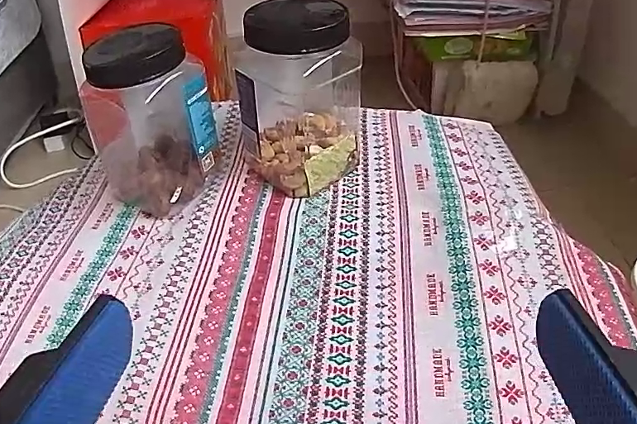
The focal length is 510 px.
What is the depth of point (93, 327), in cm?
9.2
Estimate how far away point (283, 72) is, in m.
0.414
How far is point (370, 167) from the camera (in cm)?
51.6
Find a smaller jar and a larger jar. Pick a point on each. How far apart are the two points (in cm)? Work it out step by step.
Smaller jar: at (149, 117), depth ≈ 40.4 cm
Larger jar: at (296, 65), depth ≈ 41.2 cm
Gap in the image plane ≈ 13.0 cm
Depth gap = 41.2 - 40.4 = 0.8 cm
Straight-line distance = √(gap in the image plane² + depth gap²) = √(13.0² + 0.8²) = 13.0 cm
